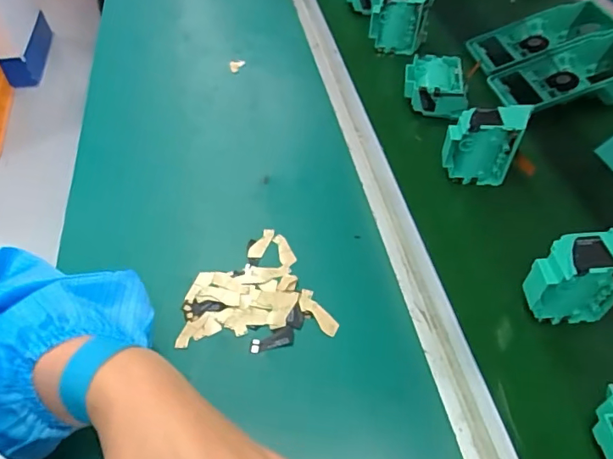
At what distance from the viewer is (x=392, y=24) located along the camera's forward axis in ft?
2.20

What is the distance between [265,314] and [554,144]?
434mm

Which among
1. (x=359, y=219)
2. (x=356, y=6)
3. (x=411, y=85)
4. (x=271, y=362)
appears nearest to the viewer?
(x=271, y=362)

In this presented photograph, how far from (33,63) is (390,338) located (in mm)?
1962

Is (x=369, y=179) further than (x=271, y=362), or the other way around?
(x=369, y=179)

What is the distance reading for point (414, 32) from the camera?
2.217 feet

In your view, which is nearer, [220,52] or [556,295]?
[556,295]

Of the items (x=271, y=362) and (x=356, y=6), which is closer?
(x=271, y=362)

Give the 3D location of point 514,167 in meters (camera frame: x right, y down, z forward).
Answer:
(0.213, -0.064, 0.512)

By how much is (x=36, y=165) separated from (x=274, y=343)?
1.91m

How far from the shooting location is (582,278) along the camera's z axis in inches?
14.25

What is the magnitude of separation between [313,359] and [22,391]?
0.20m

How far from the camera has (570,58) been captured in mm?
639

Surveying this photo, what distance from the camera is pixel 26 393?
277 mm

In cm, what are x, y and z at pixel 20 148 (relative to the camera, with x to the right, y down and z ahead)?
(-112.6, -31.9, 190.8)

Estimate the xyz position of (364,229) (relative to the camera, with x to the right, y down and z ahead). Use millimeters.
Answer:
(54, 0, 468)

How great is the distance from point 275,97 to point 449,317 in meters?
0.35

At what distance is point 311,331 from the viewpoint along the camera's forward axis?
15.78 inches

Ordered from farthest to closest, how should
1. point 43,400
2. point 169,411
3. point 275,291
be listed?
point 275,291 > point 43,400 > point 169,411

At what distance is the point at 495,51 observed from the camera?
69.3cm

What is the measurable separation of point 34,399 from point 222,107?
0.41 metres

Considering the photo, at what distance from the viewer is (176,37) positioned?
0.68m

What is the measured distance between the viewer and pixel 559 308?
0.40 m
